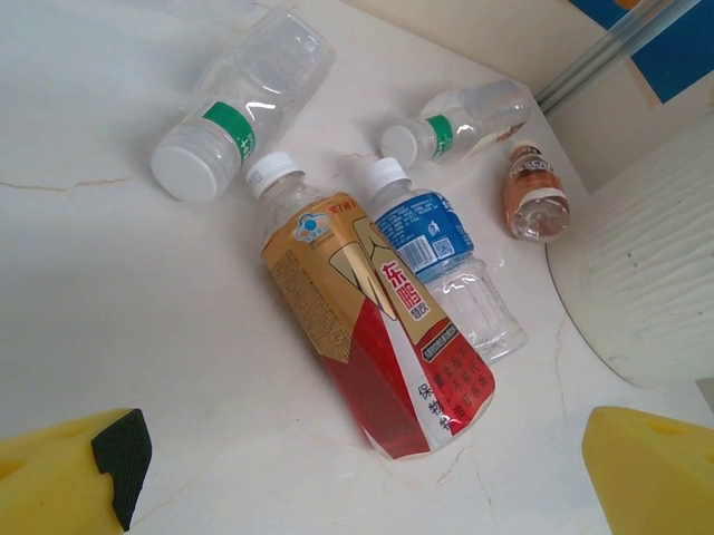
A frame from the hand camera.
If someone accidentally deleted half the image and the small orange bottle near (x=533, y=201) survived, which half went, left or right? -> left
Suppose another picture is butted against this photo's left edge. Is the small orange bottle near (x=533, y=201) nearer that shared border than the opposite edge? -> no
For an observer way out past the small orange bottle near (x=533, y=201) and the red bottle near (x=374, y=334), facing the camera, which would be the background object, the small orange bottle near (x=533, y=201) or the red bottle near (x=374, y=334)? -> the red bottle
